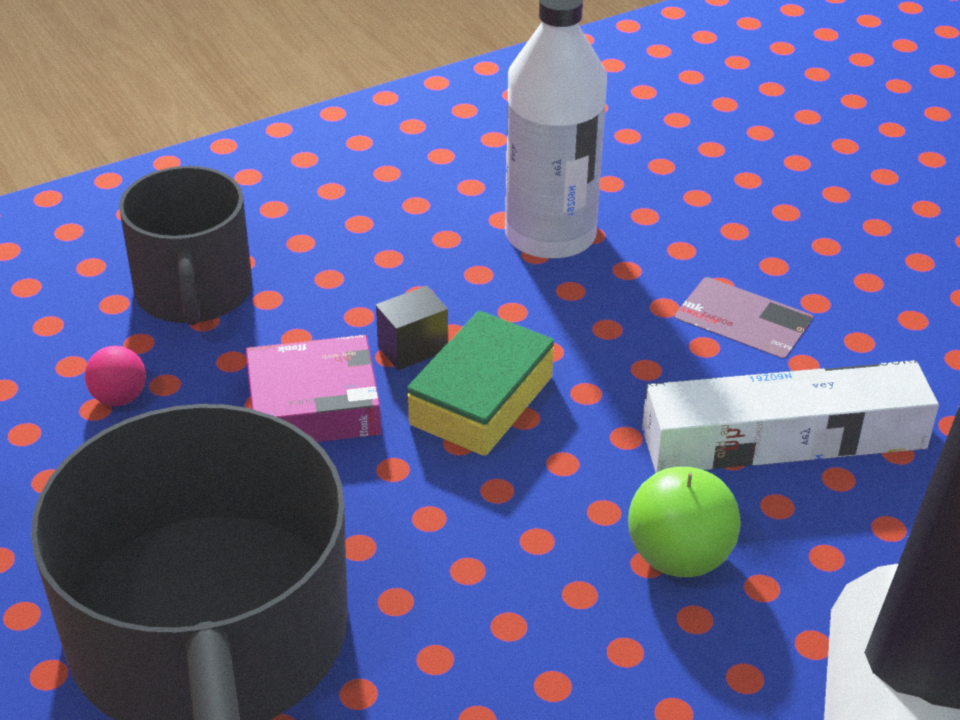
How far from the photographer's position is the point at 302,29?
10.780 ft

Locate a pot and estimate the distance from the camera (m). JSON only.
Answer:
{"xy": [192, 558], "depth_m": 0.989}

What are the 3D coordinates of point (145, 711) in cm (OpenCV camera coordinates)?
(-18.1, 19.1, 88.4)

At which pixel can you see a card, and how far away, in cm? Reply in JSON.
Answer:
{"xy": [744, 317], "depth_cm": 116.7}

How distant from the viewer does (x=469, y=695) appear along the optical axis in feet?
3.017

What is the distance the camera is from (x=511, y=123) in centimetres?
116.4

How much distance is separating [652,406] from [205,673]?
36.4 cm

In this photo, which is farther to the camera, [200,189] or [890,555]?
[200,189]

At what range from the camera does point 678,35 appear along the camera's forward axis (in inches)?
57.47

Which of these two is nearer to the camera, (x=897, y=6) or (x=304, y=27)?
(x=897, y=6)

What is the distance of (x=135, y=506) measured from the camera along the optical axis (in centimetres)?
98.6

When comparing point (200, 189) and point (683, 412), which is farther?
point (200, 189)

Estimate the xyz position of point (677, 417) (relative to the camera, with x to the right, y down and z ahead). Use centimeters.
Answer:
(12.5, 3.6, 103.1)

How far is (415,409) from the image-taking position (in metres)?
1.068

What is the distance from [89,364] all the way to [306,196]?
0.874 feet

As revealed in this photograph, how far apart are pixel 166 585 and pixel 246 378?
0.623 ft

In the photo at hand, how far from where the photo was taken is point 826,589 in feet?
3.213

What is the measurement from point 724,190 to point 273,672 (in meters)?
0.588

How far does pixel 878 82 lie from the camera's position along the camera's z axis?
1404 millimetres
